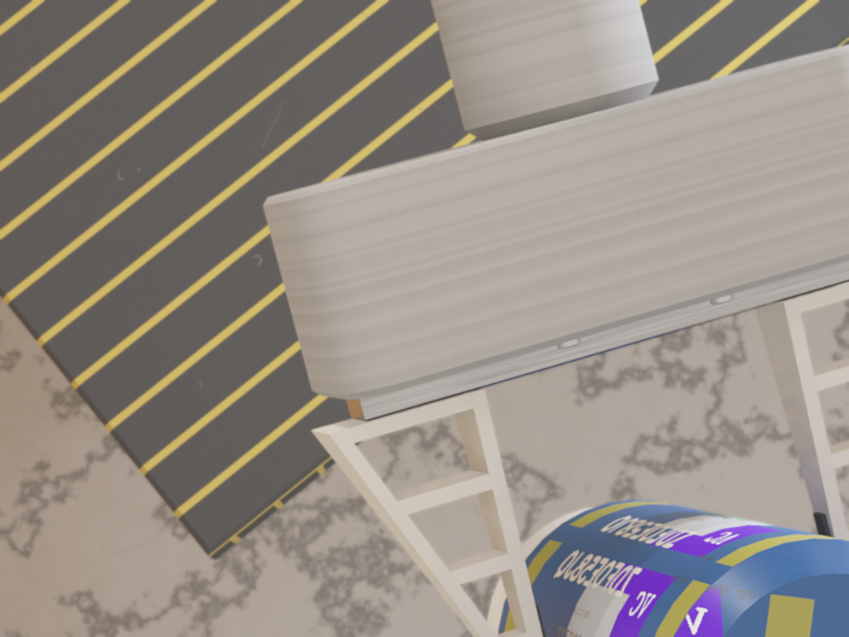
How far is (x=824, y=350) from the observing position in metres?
1.648

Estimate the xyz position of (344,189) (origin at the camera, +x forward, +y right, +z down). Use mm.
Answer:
(507, -16, -25)

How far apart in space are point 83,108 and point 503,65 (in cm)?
36.1

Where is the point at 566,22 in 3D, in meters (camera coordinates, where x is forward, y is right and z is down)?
(0.521, 0.028, -0.059)

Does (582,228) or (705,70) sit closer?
(582,228)

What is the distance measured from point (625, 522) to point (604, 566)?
0.071 ft

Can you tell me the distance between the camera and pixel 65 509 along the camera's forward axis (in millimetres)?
1637

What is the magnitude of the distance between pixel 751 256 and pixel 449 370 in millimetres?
67

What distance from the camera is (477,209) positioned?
513 millimetres

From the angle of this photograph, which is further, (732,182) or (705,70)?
(705,70)

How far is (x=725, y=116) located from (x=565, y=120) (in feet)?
0.109

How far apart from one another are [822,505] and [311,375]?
0.113 meters

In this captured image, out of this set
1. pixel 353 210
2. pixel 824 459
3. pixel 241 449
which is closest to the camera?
pixel 353 210

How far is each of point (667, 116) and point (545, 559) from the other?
0.362 ft

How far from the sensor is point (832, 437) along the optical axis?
1641mm

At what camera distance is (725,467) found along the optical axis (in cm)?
163.8

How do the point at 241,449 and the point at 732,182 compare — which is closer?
the point at 732,182

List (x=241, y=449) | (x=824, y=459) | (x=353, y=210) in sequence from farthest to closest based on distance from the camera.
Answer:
1. (x=241, y=449)
2. (x=824, y=459)
3. (x=353, y=210)

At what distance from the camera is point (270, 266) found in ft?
2.800

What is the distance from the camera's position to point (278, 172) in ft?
2.814

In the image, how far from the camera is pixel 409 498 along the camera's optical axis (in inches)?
20.77

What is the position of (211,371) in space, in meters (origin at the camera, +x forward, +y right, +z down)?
(0.849, -0.070, 0.017)

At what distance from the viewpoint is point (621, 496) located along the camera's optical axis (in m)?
1.636
